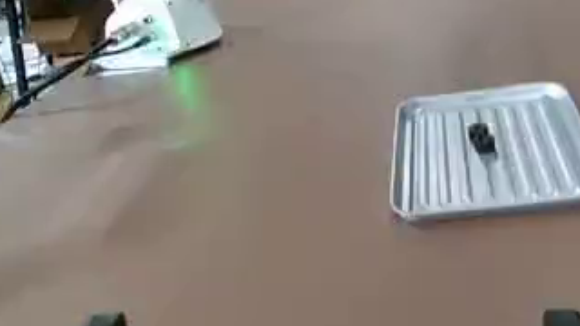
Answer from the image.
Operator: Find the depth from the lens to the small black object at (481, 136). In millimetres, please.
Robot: 735 millimetres.
